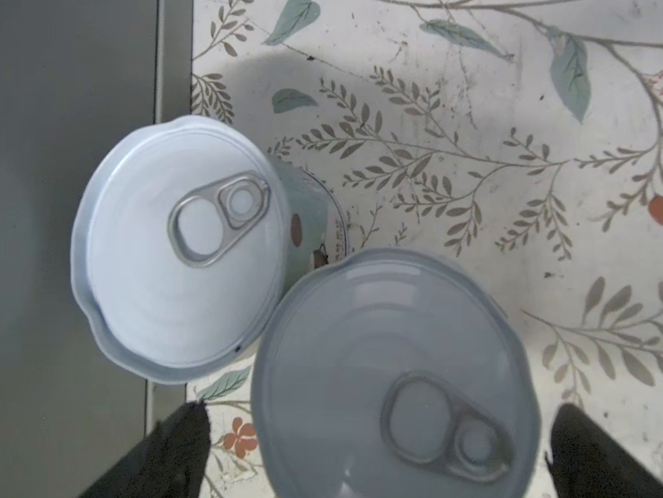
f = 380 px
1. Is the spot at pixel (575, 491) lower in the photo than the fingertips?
Yep.
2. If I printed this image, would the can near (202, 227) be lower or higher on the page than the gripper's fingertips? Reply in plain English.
In the image, the can near (202, 227) appears higher than the gripper's fingertips.
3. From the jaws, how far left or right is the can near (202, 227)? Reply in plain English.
Seen from the wrist camera, the can near (202, 227) is offset from the fingertips by 52 mm to the left.
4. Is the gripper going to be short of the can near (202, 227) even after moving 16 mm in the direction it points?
yep
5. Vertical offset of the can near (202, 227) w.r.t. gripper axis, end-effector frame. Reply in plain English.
The TCP, moving up or down in the tool frame to center on the can near (202, 227), needs to go 31 mm up.
